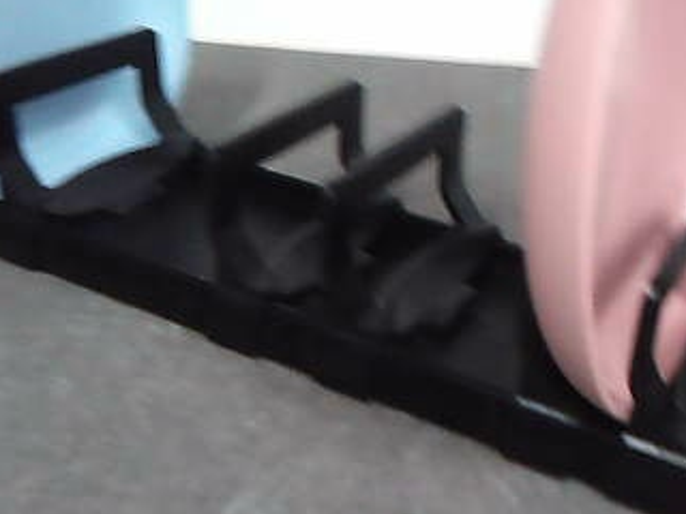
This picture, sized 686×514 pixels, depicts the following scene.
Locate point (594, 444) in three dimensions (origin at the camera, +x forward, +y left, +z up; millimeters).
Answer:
(300, -79, -59)

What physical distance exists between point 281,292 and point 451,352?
2.76 inches

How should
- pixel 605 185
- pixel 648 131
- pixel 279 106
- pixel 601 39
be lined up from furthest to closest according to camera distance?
pixel 279 106
pixel 648 131
pixel 605 185
pixel 601 39

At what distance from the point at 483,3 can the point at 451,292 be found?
1.187 feet

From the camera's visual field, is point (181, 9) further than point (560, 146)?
Yes

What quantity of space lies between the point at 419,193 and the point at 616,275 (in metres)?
0.184

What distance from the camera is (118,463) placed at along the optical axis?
31.4 cm

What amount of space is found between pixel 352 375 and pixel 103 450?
3.51 inches

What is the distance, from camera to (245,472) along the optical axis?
0.313m

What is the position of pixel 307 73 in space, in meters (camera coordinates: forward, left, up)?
(0.668, 0.024, 0.124)

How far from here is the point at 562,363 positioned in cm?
28.7

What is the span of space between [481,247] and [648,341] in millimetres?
128

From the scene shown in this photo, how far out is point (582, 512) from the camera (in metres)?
0.300

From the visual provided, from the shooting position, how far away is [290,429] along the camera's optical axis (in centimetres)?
33.3

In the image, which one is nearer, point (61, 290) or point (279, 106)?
point (61, 290)

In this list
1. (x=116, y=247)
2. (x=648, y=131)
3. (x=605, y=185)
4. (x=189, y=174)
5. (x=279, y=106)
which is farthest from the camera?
(x=279, y=106)

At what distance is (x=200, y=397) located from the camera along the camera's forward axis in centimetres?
34.7

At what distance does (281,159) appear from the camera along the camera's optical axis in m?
0.543

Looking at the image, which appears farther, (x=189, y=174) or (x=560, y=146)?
(x=189, y=174)

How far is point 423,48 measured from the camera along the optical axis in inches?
27.96

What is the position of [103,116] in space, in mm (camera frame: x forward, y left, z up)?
(486, 117, 68)

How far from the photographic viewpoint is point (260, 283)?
0.370 metres
